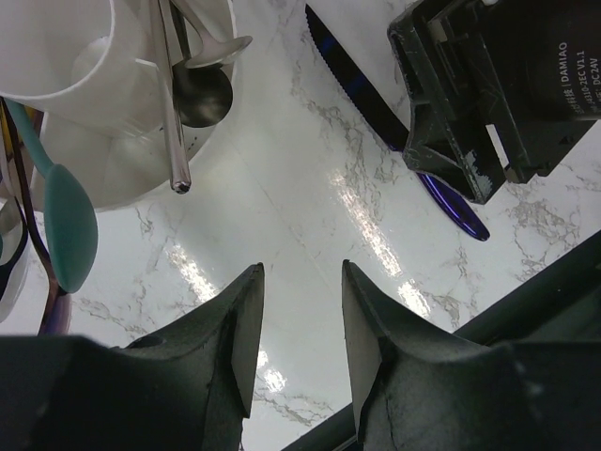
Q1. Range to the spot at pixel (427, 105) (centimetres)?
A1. 18.6 cm

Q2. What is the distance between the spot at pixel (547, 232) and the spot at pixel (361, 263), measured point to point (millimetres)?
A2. 156 mm

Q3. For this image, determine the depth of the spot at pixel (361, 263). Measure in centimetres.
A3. 27.9 cm

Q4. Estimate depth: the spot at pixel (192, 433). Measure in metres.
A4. 0.063 m

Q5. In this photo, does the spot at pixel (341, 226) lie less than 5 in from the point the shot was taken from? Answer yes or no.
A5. No

